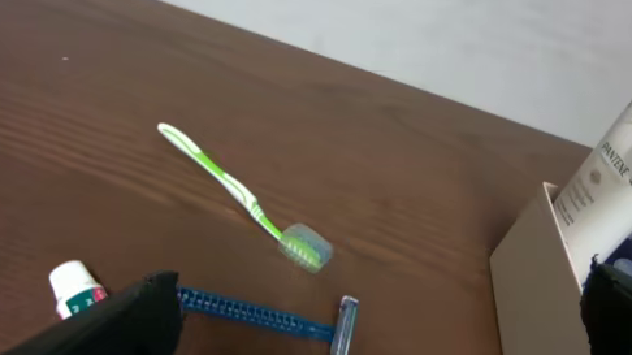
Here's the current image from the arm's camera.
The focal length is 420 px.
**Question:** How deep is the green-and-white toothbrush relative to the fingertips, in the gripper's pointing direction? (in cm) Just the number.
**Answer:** 16.4

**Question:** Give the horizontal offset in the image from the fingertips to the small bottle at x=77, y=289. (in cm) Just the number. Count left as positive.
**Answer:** +15.3

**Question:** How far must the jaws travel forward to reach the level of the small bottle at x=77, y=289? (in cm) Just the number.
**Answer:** 8.9

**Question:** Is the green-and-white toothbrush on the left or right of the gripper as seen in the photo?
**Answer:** left

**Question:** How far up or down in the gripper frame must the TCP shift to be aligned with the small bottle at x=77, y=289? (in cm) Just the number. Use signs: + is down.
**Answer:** +9.3

